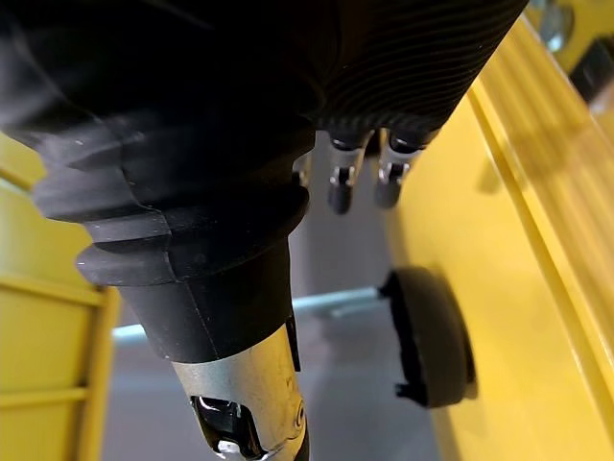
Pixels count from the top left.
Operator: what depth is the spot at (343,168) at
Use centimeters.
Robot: 17.3 centimeters.
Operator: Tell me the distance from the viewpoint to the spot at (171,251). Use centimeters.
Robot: 6.5 centimeters.
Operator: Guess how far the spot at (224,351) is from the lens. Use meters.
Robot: 0.087 meters.
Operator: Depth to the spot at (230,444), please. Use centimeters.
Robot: 9.7 centimeters.
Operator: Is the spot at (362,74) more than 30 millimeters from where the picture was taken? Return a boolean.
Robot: True
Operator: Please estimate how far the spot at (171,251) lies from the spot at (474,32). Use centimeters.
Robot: 8.9 centimeters.
